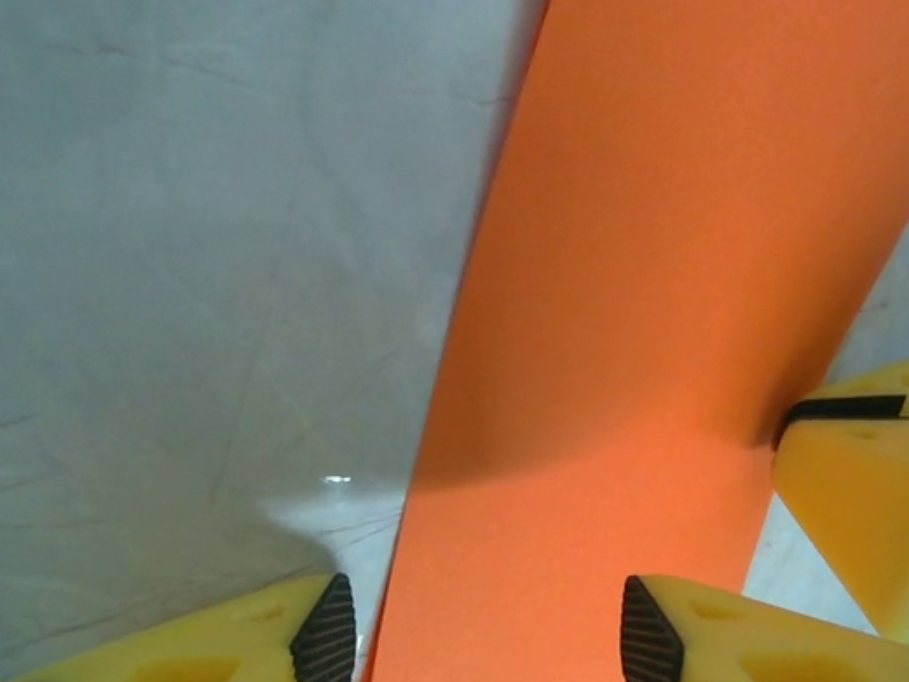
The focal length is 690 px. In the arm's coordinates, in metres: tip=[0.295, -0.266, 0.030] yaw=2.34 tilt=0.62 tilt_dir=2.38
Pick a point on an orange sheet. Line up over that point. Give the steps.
Orange sheet: at (744, 103)
Going straight down, the gripper lands at: (437, 559)
Offset right in the picture ≈ 0.055 m
Offset up in the picture ≈ 0.061 m
Picture right, in the arm's axes = (cos(yaw), sin(yaw)) = (cos(2.34), sin(2.34)) = (-0.696, 0.718)
Picture up, in the arm's axes = (-sin(yaw), cos(yaw)) = (-0.718, -0.696)
Move = offset right · picture right + offset up · picture up = 0.055 · (-0.696, 0.718) + 0.061 · (-0.718, -0.696) = (-0.082, -0.003) m
Target = tip + move = (0.295, -0.266) + (-0.082, -0.003) = (0.213, -0.269) m
Length of the move = √((-0.082)² + (-0.003)²) = 0.082 m
Lined up before the move (within 0.02 m)? 0.082 ≥ 0.02, so no
